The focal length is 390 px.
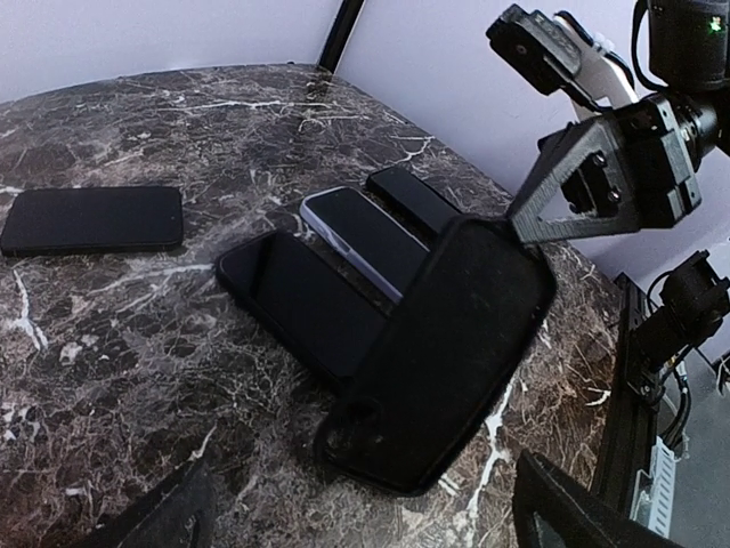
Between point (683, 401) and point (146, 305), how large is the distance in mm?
592

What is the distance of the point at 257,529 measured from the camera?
166mm

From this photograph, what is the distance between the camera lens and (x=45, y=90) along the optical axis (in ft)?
1.184

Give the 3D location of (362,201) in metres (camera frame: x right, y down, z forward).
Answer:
(0.006, -0.072, 0.378)

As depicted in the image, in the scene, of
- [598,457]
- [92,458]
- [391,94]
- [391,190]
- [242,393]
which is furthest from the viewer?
[391,94]

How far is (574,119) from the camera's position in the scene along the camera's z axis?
1.781ft

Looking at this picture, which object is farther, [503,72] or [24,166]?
[503,72]

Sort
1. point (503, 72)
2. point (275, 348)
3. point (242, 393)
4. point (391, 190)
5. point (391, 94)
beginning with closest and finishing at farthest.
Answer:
point (242, 393) → point (275, 348) → point (391, 190) → point (503, 72) → point (391, 94)

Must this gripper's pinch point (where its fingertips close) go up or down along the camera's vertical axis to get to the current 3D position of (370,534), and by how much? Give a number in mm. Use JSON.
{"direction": "down", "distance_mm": 88}

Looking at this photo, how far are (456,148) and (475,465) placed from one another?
599mm

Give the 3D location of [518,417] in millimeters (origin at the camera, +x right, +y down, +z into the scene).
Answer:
(129, 112, 280)

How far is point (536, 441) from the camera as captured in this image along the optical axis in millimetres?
269

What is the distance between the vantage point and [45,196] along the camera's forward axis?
240 mm

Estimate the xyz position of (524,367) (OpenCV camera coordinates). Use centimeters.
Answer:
(15.0, 8.2, 32.2)

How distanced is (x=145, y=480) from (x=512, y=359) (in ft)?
0.654

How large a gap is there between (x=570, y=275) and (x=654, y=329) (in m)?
0.140

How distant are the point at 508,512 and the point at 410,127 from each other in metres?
0.578

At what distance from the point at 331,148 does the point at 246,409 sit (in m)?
0.343

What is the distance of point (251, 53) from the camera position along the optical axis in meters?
0.609

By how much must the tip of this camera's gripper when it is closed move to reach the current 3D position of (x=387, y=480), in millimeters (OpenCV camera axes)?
(15, 58, 102)

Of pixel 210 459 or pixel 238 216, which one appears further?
pixel 238 216

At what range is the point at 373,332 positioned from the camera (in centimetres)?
27.3

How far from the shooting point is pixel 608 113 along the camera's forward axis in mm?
169

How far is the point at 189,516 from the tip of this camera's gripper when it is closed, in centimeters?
4.6

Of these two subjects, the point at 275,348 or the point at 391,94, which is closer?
the point at 275,348

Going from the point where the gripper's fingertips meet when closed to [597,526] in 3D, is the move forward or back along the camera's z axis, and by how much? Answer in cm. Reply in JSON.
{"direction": "back", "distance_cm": 3.9}

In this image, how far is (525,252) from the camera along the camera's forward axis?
18.5 centimetres
